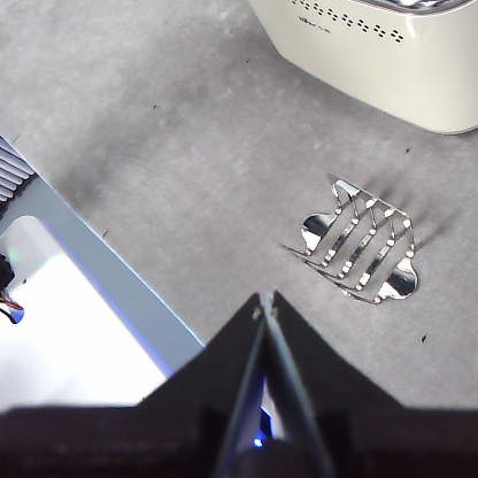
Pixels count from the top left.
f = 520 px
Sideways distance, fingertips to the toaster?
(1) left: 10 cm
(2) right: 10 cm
2
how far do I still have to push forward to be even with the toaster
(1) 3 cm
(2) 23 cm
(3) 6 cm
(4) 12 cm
2
